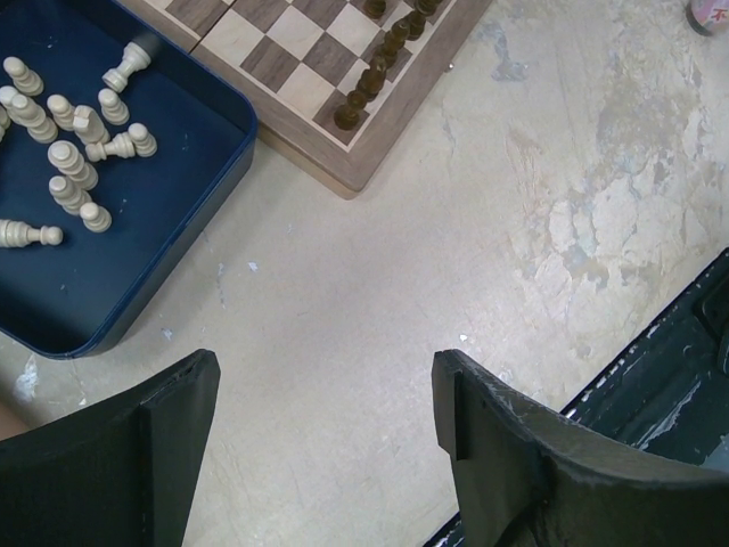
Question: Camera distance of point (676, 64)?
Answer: 47.0 centimetres from the camera.

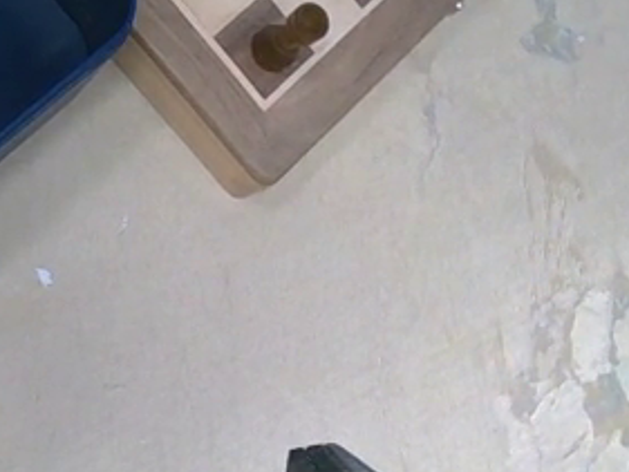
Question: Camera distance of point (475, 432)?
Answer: 42.0 centimetres from the camera.

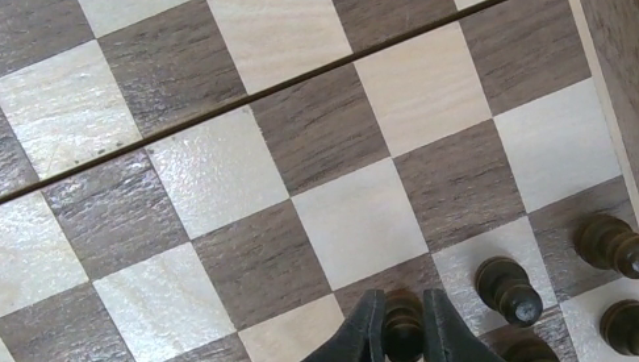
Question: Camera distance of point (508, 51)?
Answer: 15.6 centimetres from the camera.

